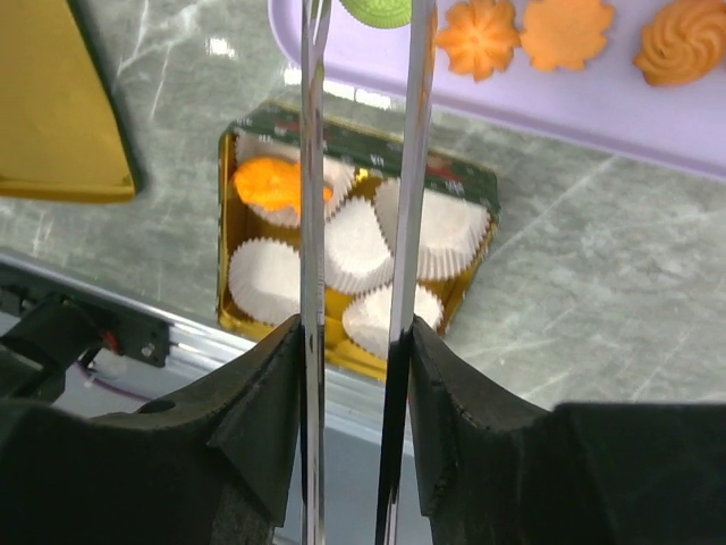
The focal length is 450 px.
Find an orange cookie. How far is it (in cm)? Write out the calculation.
Pixel: (563, 34)
Opposite edges: (521, 35), (604, 35)
Apparent size = 604 - 521 = 83 px
Real size ~ 4.0 cm
Distance from the camera = focal length * real size / apparent size = 450 * 4.0 / 83 = 21.7 cm
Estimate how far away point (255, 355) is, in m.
0.107
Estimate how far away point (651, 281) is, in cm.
30.9
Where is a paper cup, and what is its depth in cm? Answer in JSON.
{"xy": [263, 281], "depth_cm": 36.5}
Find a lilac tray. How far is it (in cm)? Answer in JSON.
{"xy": [604, 107], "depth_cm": 25.0}
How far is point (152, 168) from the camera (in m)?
0.344
